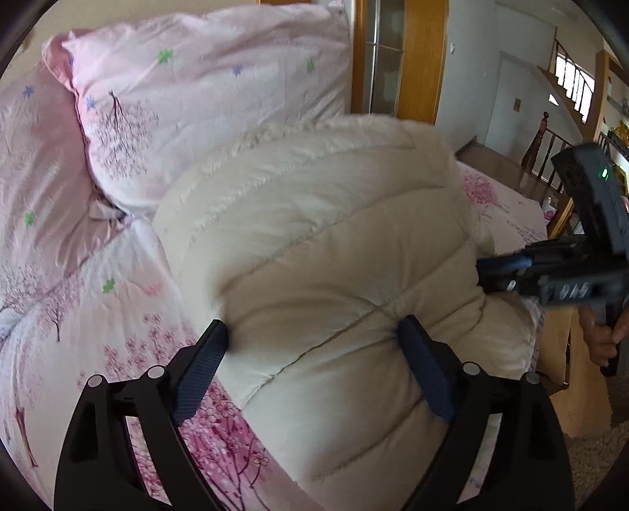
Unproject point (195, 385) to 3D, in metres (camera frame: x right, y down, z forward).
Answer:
(-0.043, 0.047, 0.071)

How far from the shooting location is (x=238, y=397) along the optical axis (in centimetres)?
10.6

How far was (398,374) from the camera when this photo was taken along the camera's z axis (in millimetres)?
96

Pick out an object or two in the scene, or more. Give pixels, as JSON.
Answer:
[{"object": "bed", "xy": [78, 315]}, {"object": "cream puffer jacket", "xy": [338, 252]}]

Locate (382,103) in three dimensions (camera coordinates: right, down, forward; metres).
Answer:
(0.438, -0.965, 1.277)

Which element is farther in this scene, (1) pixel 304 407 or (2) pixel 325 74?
(2) pixel 325 74

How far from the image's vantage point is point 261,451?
0.415 ft

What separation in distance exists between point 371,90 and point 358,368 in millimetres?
1474

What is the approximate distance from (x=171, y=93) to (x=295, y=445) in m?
0.39

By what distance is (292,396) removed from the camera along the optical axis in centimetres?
9.4

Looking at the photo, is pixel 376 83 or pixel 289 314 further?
pixel 376 83

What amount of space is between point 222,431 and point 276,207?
6.43 inches

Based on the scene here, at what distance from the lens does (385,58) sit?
3.504 feet

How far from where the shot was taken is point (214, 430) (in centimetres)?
13.4

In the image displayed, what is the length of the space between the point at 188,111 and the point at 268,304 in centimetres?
31.8

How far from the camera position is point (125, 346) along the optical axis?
0.17 metres

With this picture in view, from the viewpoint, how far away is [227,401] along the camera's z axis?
0.500 ft

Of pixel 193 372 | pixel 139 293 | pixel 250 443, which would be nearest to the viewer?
pixel 193 372
